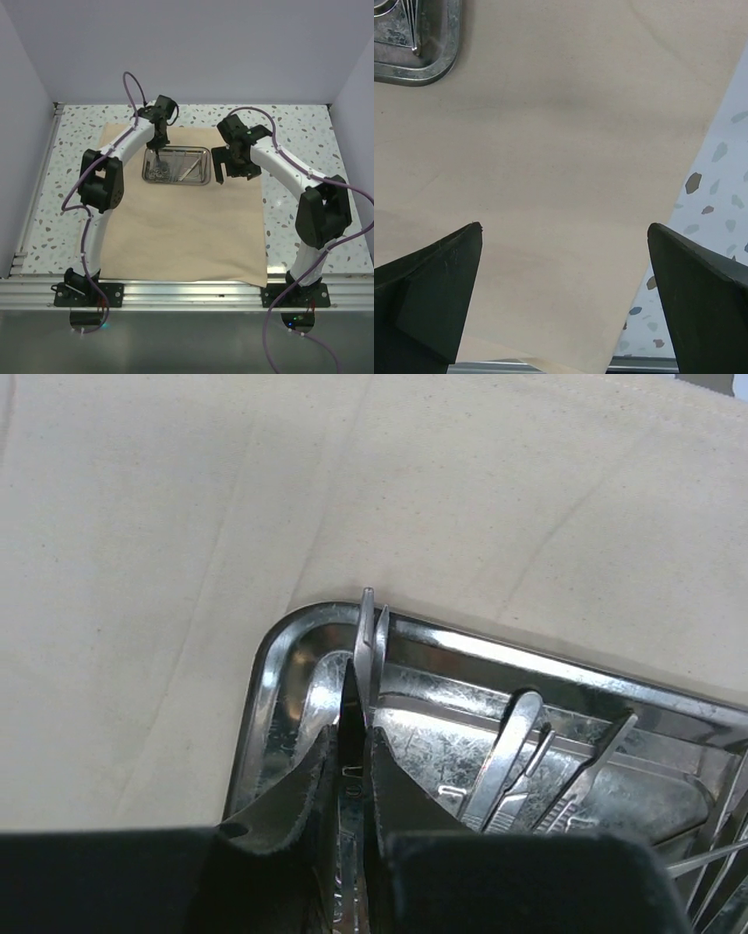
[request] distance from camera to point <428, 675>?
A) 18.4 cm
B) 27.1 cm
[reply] A) 18.4 cm
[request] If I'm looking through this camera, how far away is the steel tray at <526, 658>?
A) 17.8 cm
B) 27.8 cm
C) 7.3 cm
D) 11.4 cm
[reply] A) 17.8 cm
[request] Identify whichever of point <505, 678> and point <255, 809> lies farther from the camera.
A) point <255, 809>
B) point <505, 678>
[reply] B) point <505, 678>
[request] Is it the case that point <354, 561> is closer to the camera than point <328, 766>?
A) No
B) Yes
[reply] A) No
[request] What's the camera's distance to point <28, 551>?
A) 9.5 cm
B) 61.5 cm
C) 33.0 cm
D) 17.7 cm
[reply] D) 17.7 cm
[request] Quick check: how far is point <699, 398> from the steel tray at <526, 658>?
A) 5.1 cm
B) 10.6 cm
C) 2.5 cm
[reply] B) 10.6 cm
